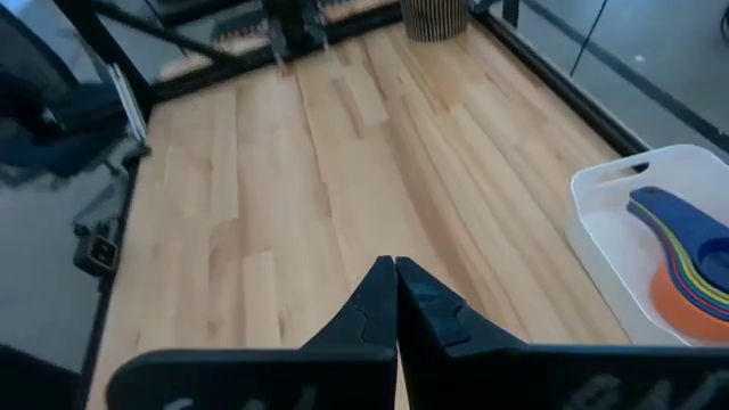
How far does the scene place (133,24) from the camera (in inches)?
27.49

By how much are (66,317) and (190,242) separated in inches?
58.13

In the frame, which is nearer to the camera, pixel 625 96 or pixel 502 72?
pixel 502 72

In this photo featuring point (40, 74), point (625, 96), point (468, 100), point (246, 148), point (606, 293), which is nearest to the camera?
point (606, 293)

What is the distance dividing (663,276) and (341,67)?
63.6cm

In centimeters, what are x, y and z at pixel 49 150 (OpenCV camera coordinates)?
(-117.6, -21.4, 137.9)

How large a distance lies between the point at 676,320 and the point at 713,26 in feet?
8.10

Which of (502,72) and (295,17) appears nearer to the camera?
(502,72)

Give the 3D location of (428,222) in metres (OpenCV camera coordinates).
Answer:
(0.089, 0.020, 0.481)

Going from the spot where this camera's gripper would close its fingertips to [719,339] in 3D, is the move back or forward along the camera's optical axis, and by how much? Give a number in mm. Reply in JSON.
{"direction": "forward", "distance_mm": 191}

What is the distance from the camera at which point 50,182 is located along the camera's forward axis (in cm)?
147.4

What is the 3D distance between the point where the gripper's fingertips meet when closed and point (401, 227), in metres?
0.38

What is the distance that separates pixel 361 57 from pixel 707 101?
1.77 metres

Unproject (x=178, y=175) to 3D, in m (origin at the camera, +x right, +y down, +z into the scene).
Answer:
(-0.326, -0.056, 0.657)

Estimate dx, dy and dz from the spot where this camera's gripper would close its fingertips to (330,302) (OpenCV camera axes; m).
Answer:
(-0.046, 0.095, 0.333)

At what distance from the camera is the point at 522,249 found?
0.43 meters

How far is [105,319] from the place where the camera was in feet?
1.63

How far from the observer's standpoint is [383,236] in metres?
0.48

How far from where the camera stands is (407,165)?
0.55 metres

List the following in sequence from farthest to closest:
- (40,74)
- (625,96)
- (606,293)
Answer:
(625,96) → (40,74) → (606,293)

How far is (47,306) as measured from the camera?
1614mm

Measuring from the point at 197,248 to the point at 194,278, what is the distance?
50 millimetres

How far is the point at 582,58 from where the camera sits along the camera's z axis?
1985 mm

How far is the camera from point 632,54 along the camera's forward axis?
1.93 metres

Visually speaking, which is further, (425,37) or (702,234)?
(425,37)

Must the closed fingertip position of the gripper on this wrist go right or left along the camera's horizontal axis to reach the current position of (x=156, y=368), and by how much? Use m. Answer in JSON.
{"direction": "left", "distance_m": 0.030}

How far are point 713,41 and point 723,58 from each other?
0.16 meters
